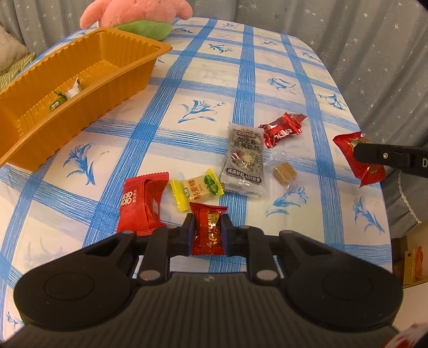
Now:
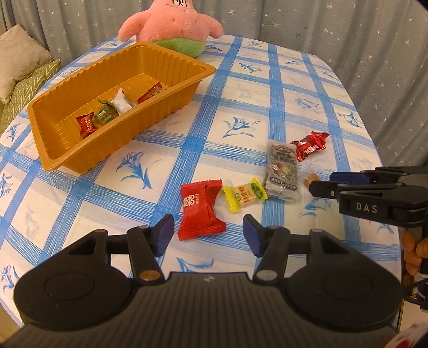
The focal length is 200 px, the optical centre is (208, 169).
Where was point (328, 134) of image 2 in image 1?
[304, 116]
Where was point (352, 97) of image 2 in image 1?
[336, 81]
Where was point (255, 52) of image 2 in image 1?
[229, 33]
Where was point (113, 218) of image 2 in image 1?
[57, 219]
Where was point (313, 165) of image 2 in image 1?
[285, 152]
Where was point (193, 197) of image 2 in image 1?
[130, 194]
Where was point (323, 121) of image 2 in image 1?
[300, 103]
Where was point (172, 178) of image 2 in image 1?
[116, 172]
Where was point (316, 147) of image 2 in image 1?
[289, 131]
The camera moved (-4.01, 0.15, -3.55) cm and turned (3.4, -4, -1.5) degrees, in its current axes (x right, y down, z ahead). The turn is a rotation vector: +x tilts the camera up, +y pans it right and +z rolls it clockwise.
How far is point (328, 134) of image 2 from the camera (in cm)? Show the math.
In image 1: (304, 116)
Lens distortion: too large to triangulate
Depth by eye ~ 28.2 cm
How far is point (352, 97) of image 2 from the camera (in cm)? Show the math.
In image 1: (336, 81)
Lens distortion: too large to triangulate
Depth by eye ~ 69.8 cm
